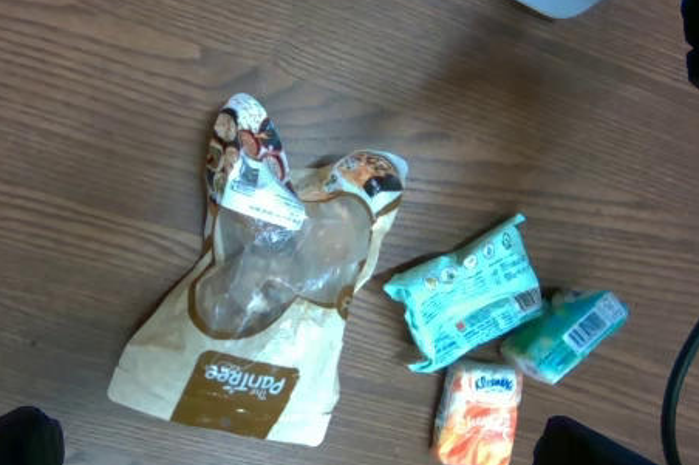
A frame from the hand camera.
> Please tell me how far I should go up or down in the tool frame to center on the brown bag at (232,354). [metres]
Down by 0.118 metres.
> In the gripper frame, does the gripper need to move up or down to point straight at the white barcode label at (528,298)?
Down.
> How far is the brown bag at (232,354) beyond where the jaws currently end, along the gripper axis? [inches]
7.3 inches.
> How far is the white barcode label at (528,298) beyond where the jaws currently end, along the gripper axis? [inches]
9.6 inches.
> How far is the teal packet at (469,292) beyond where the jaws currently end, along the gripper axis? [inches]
9.3 inches.
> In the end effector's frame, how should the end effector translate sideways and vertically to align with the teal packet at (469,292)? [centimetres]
Right by 12.3 centimetres, down by 10.3 centimetres.
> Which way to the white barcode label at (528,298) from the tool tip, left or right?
Right.
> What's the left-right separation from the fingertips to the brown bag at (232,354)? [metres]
Left by 0.038 metres.
